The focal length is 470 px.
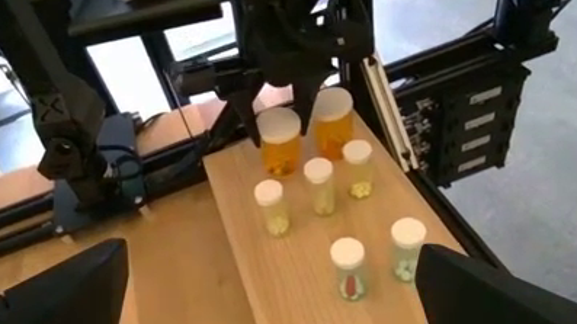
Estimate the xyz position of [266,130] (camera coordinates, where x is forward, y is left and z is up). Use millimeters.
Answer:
(474, 24, 31)

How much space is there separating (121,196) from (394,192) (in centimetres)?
33.3

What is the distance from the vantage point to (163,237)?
561 millimetres

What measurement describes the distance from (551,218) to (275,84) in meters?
1.325

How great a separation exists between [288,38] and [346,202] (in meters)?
0.184

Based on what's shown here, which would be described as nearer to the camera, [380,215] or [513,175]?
[380,215]

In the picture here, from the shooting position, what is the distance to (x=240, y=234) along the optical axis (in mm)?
486

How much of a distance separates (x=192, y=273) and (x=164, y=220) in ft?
0.318

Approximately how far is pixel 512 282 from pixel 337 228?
39.0cm

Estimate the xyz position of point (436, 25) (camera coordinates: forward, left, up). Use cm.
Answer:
(230.9, -67.6, 63.1)

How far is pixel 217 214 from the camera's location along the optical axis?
574 millimetres

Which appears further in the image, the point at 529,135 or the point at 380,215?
the point at 529,135

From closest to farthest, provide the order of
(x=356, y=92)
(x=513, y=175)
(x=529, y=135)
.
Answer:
(x=356, y=92) < (x=513, y=175) < (x=529, y=135)

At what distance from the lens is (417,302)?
406 mm

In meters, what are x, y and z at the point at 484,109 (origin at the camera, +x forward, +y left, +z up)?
(0.692, -0.268, 0.071)

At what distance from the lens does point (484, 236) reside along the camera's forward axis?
144.6 cm

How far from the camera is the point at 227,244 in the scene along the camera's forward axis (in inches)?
21.16

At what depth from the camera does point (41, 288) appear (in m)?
0.073

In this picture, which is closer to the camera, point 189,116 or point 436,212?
point 436,212

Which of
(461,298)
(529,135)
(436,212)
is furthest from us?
(529,135)

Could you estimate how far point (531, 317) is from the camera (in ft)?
0.246

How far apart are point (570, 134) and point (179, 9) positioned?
1.411m

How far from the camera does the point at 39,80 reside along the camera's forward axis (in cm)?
45.9
